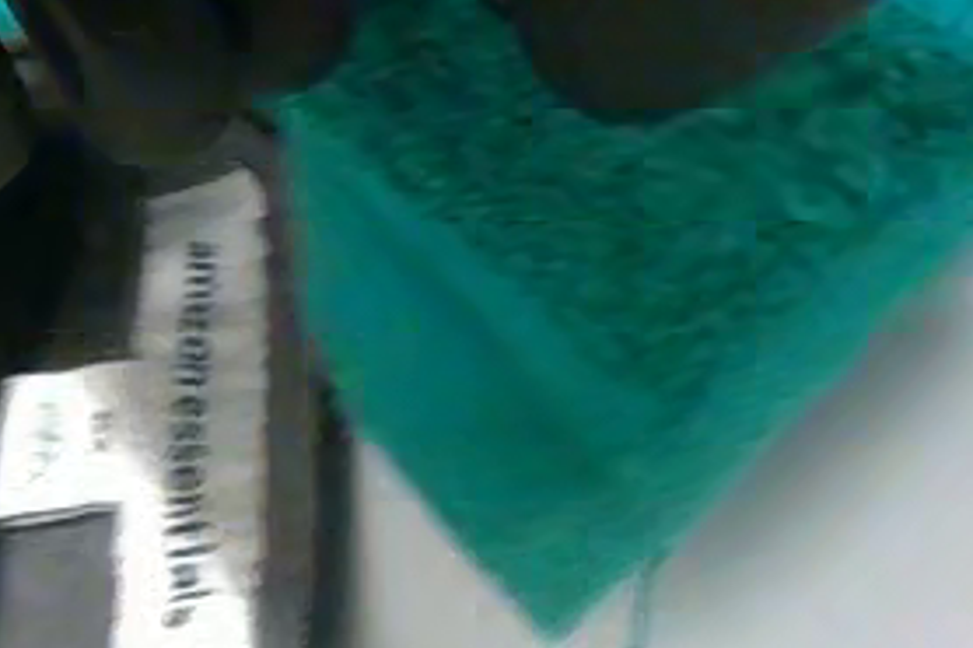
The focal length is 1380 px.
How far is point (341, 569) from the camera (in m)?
0.14
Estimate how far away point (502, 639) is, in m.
0.13
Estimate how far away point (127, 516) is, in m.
0.16
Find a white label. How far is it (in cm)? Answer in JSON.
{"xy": [64, 418], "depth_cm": 16.8}
